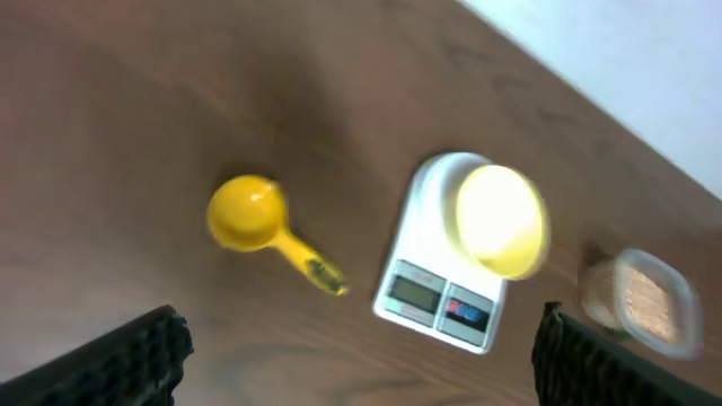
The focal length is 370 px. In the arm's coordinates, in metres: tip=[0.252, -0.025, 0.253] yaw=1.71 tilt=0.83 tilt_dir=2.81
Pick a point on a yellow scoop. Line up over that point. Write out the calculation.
Yellow scoop: pixel (246, 208)
Going straight down, the gripper lands at: (228, 309)
Gap right in the image: about 0.004 m
Gap up in the image: about 0.088 m
Image right, in the arm's axes = (cos(yaw), sin(yaw)) = (cos(1.71), sin(1.71)) = (-0.139, 0.990)
Image up, in the arm's axes = (-sin(yaw), cos(yaw)) = (-0.990, -0.139)
Move = gap right * image right + gap up * image up = 0.004 * (-0.139, 0.990) + 0.088 * (-0.990, -0.139) = (-0.088, -0.008) m
Goal = tip + move = (0.252, -0.025) + (-0.088, -0.008) = (0.164, -0.033) m
Length of the move = sqrt((-0.088)^2 + (-0.008)^2) = 0.088 m
Lined up already (within 0.02 m)? 0.088 >= 0.02, so no
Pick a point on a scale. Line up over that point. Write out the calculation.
Scale: pixel (440, 294)
Going straight down, the gripper lands at: (228, 309)
Gap right in the image: about 0.216 m
Gap up in the image: about 0.015 m
Image right, in the arm's axes = (cos(yaw), sin(yaw)) = (cos(1.71), sin(1.71)) = (-0.139, 0.990)
Image up, in the arm's axes = (-sin(yaw), cos(yaw)) = (-0.990, -0.139)
Move = gap right * image right + gap up * image up = 0.216 * (-0.139, 0.990) + 0.015 * (-0.990, -0.139) = (-0.045, 0.212) m
Goal = tip + move = (0.252, -0.025) + (-0.045, 0.212) = (0.207, 0.187) m
Length of the move = sqrt((-0.045)^2 + 0.212^2) = 0.217 m
Lined up already (within 0.02 m)? 0.217 >= 0.02, so no
